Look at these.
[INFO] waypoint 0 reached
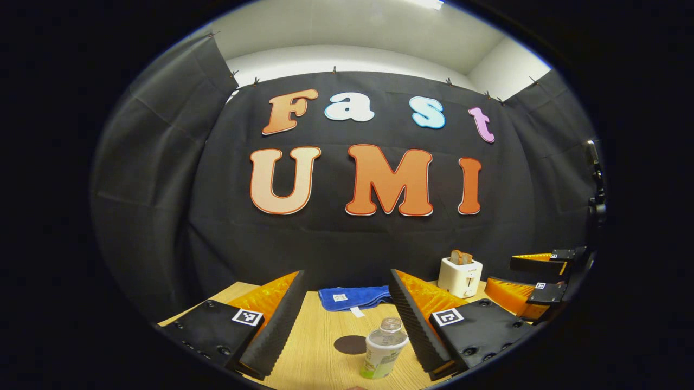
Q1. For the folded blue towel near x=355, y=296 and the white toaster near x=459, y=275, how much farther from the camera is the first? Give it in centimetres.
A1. roughly 9.4cm

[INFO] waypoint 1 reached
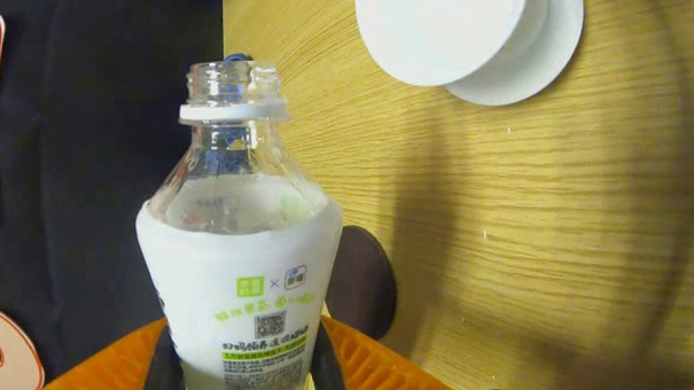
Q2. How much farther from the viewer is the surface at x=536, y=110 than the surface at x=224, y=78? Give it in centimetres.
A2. roughly 6.0cm

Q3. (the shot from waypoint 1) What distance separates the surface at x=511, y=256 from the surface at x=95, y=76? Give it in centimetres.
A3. roughly 54.0cm

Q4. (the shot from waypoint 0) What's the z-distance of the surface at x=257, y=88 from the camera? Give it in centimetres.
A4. roughly 69.2cm

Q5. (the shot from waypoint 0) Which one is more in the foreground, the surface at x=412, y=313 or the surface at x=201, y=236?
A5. the surface at x=412, y=313

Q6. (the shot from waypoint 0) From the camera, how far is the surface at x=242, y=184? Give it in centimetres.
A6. roughly 59.7cm

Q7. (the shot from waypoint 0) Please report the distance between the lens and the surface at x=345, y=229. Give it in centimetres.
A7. roughly 60.5cm

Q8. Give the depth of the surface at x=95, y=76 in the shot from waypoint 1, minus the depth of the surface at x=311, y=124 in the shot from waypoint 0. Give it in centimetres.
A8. -24.3cm

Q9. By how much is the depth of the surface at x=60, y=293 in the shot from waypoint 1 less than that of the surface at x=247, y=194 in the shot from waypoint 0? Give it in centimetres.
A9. 19.4cm

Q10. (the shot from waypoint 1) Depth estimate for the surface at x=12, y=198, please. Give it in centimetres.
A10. roughly 34.3cm

